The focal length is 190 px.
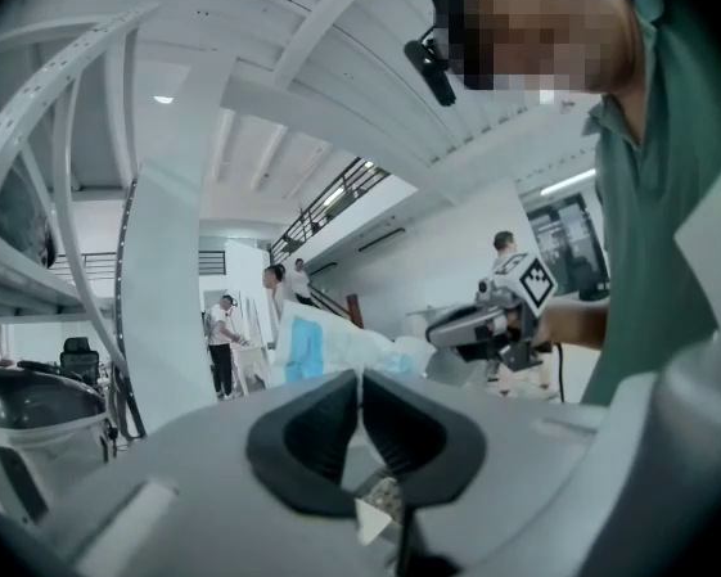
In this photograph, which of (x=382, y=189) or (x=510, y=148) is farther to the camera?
(x=382, y=189)

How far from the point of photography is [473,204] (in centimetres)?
301.6

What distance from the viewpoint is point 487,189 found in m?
2.815

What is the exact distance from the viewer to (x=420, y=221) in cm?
372.8

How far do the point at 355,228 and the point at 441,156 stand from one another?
5.788ft

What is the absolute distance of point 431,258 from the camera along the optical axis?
3651mm

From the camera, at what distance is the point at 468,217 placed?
3.110 meters

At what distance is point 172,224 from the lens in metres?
0.399

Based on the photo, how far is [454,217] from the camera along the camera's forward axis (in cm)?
327.5

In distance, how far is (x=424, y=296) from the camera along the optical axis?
149.21 inches

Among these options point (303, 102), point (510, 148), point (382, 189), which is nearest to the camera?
point (303, 102)

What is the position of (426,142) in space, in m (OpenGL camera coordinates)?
(0.708, 1.527, -1.674)

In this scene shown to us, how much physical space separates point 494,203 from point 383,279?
2.698m

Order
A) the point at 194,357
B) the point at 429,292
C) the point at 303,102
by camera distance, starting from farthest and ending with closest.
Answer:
the point at 429,292
the point at 303,102
the point at 194,357

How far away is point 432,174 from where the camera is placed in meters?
2.250

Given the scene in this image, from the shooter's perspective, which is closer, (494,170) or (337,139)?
(337,139)

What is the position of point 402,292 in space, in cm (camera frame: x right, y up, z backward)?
(91.2, -8.6, -412.1)

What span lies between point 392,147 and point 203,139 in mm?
1752

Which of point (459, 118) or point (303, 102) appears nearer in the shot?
point (303, 102)

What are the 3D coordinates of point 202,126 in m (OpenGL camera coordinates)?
(-0.611, 0.626, -0.469)

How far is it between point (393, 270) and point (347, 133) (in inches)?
124.71

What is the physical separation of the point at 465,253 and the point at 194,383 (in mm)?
3746

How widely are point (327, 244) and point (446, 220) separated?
2.367m
